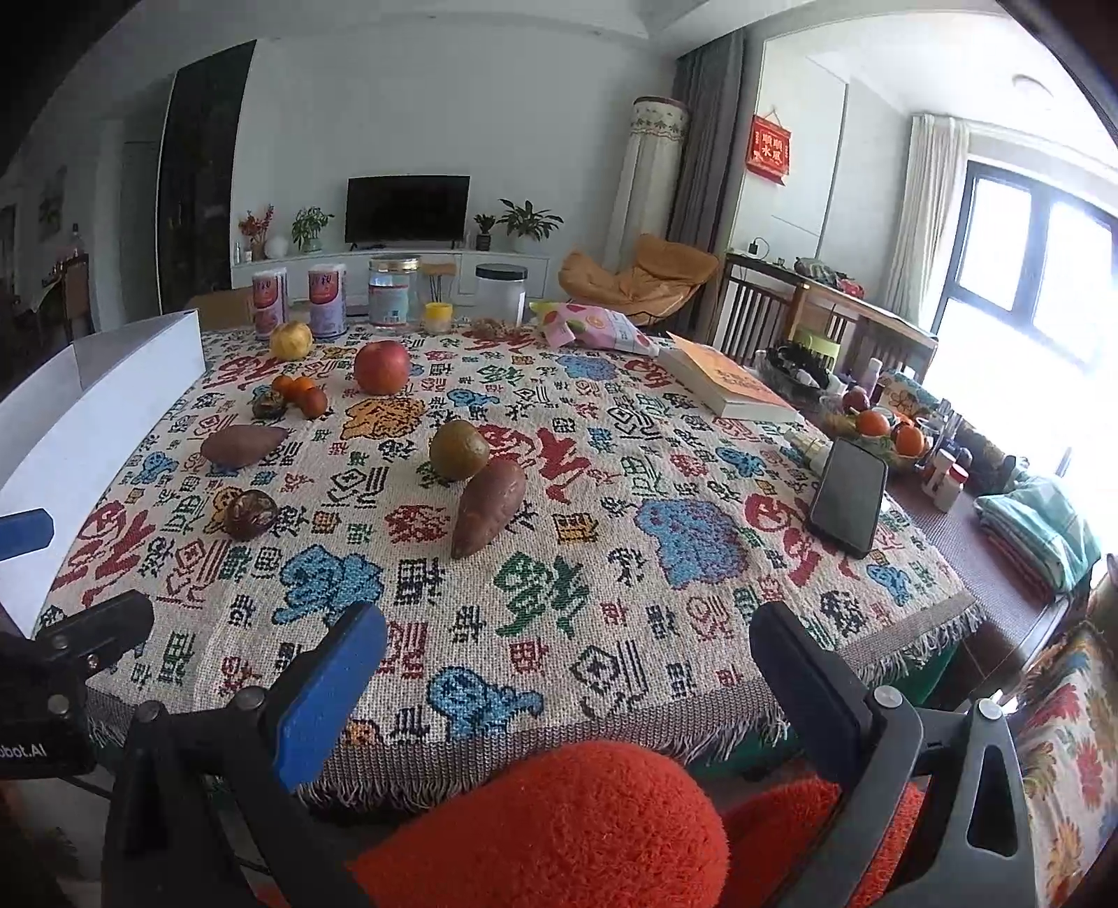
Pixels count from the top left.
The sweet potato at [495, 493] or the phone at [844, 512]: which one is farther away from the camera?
phone
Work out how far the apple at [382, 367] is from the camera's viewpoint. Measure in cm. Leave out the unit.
41.8
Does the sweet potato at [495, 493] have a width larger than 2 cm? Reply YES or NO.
YES
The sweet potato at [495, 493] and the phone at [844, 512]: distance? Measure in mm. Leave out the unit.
329
